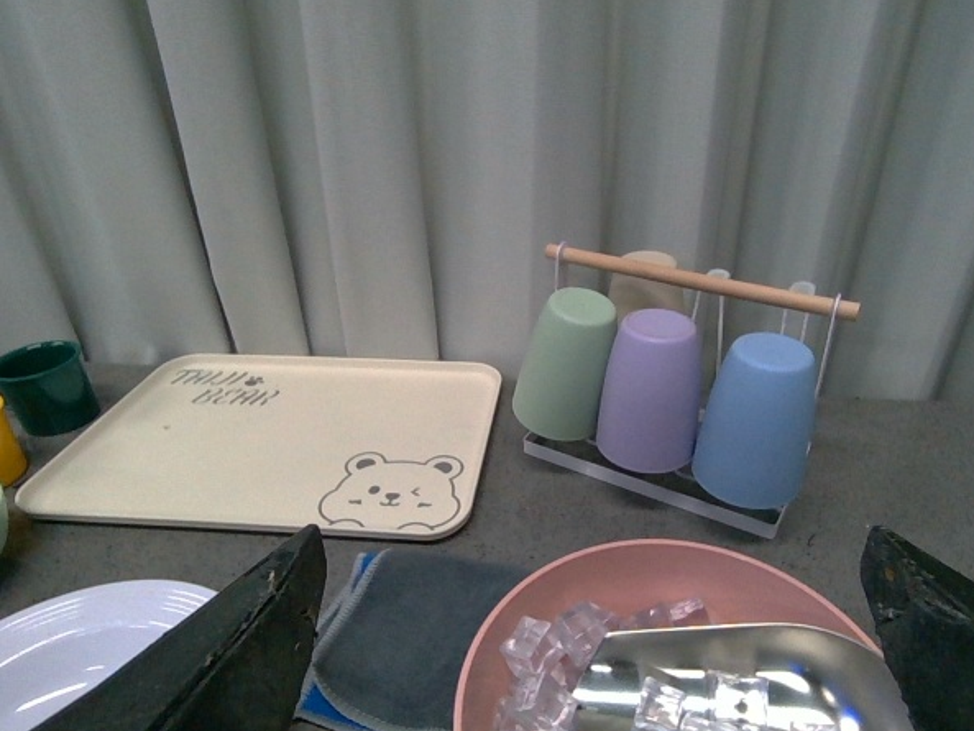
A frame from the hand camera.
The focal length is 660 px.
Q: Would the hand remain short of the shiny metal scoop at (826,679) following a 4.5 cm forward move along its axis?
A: Yes
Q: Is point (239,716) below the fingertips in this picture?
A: Yes
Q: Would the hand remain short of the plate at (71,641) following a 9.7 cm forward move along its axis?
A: Yes
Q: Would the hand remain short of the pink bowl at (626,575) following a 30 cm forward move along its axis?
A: No
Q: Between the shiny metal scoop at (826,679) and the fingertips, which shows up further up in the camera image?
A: The fingertips
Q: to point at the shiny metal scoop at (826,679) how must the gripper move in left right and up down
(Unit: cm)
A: 12.3 cm right; 17.9 cm down
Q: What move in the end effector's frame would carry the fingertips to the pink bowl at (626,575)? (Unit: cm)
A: 4.7 cm right; 20.0 cm down; 19.0 cm forward
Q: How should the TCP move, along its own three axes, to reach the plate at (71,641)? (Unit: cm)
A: 28.9 cm left; 26.1 cm down; 19.3 cm forward
